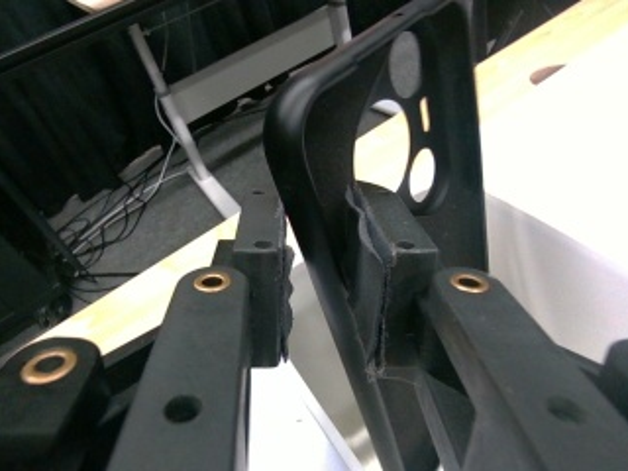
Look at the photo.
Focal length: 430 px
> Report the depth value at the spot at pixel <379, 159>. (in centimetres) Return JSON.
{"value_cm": 38.3}
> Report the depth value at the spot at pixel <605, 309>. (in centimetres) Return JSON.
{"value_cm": 14.4}
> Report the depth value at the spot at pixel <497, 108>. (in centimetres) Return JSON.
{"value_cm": 39.9}
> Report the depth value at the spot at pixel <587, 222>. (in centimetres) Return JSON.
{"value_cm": 26.1}
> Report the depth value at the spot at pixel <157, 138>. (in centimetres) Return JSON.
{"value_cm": 191.4}
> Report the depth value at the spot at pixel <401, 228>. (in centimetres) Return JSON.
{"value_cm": 8.9}
